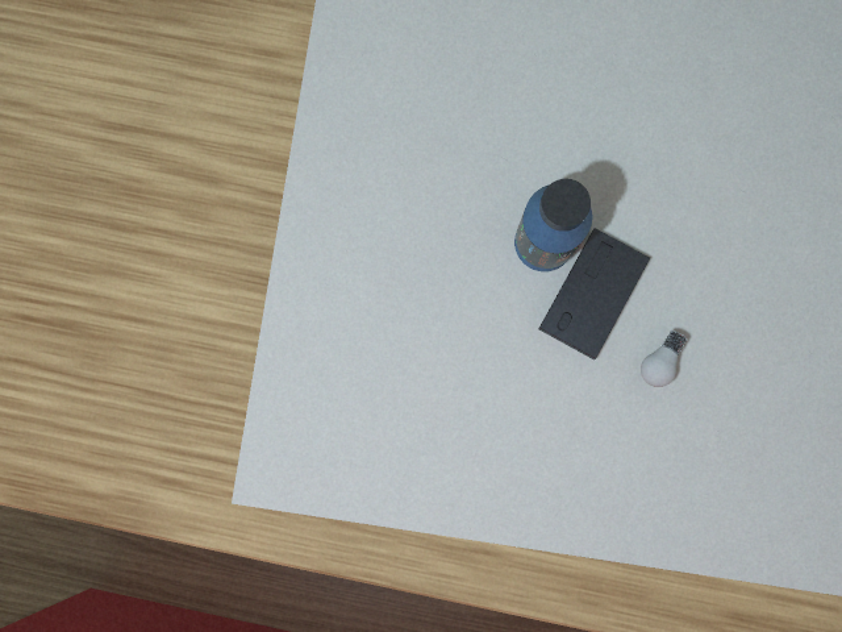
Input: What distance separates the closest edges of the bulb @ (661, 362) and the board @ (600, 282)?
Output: approximately 1.2 inches
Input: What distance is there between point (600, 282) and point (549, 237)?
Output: approximately 3.9 inches
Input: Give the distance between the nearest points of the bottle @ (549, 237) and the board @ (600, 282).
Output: approximately 0.2 inches
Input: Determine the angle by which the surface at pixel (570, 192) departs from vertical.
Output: approximately 90°
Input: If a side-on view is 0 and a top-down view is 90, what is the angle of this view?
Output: approximately 83°
